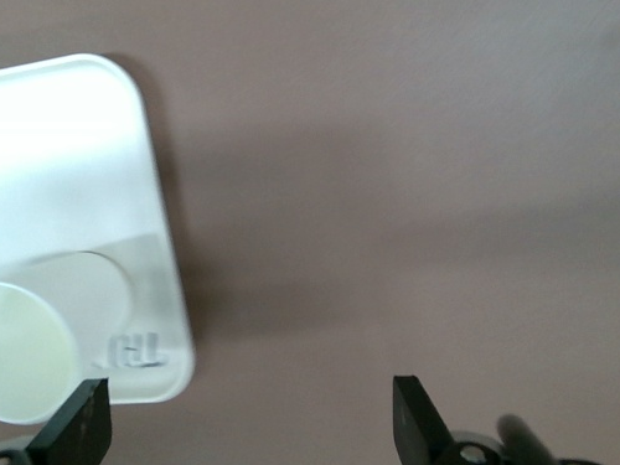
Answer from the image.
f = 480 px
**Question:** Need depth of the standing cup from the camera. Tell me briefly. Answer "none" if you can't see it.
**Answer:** The depth of the standing cup is 23.7 centimeters.

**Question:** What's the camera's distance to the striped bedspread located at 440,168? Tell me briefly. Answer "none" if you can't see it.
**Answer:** none

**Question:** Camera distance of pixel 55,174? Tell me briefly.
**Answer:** Pixel 55,174 has a depth from the camera of 28.5 centimeters.

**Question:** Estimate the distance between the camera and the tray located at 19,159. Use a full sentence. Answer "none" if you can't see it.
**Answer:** The range from the camera to the tray located at 19,159 is 28.5 centimeters.

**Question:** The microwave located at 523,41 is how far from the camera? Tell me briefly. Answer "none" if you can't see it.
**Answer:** none

